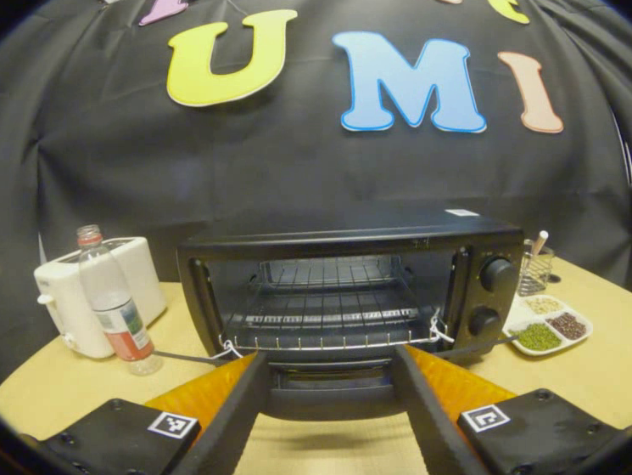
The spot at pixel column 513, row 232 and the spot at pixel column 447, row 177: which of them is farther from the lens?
spot at pixel column 447, row 177

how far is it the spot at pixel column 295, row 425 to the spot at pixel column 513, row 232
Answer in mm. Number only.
319

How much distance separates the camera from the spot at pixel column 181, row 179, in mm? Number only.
560

